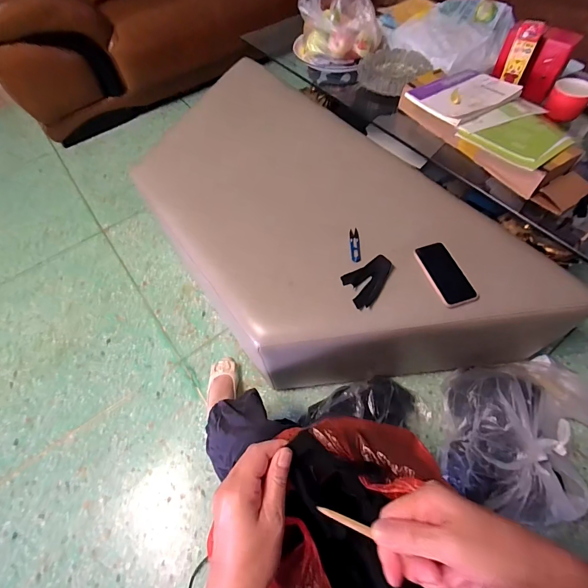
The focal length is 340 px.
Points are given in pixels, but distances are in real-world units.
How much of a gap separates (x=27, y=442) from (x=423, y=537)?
1109mm

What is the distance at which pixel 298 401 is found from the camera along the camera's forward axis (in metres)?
0.985

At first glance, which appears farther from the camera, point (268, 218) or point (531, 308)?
point (268, 218)

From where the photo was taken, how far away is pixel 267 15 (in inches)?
76.51

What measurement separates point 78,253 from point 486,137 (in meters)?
1.417

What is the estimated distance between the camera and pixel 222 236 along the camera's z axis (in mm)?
846

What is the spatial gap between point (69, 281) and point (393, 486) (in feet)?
4.283

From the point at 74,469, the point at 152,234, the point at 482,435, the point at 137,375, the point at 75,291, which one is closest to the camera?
the point at 482,435

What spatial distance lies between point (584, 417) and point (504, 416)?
30.5 cm

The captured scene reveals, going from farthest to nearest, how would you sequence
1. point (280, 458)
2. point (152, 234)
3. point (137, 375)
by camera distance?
point (152, 234)
point (137, 375)
point (280, 458)

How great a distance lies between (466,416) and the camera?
0.879 meters

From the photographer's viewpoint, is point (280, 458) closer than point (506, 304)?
Yes

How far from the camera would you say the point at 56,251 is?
1314 mm

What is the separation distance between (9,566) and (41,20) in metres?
1.845

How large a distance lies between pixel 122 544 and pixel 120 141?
1706mm

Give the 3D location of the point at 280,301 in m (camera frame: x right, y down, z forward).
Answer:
(-0.031, 0.016, 0.744)

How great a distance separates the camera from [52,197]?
1498 mm

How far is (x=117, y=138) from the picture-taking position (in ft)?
5.657

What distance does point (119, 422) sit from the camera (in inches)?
37.81

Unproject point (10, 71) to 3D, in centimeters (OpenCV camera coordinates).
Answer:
(-117.9, -92.9, 138.8)

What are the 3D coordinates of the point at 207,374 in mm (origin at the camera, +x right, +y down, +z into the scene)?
(-264, 245, 1029)

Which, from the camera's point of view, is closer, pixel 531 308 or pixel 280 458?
pixel 280 458

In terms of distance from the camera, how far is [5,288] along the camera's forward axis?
3.931ft
